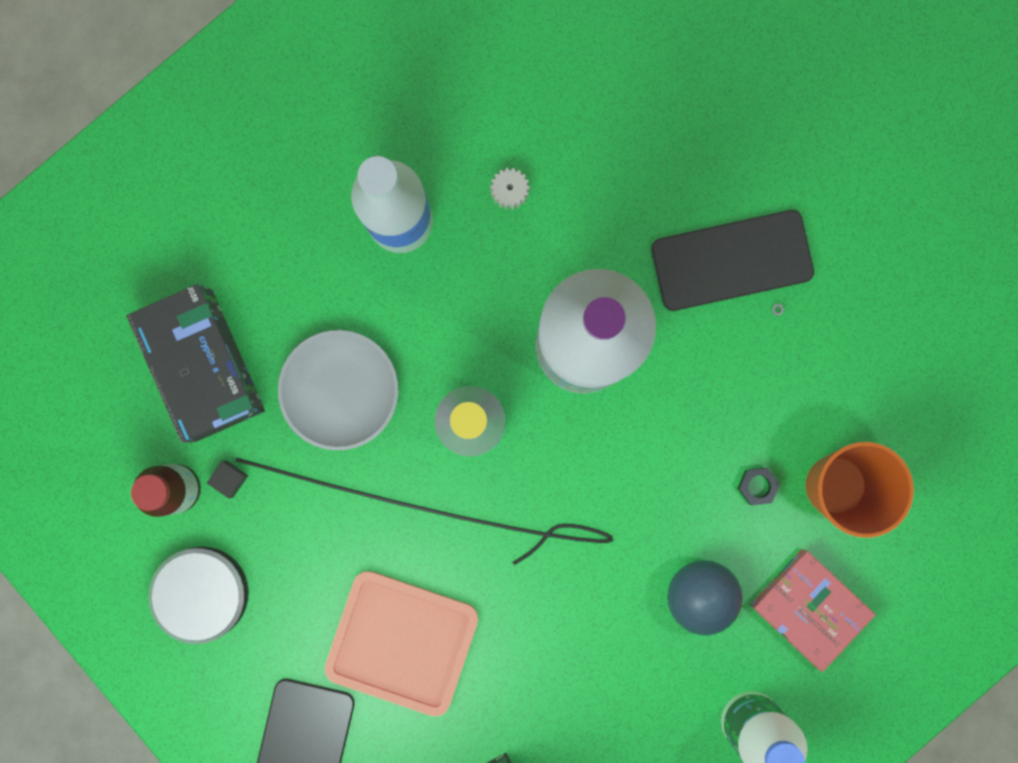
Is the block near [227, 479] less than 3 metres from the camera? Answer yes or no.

Yes.

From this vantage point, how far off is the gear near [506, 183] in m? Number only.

1.33

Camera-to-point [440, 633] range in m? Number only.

1.33

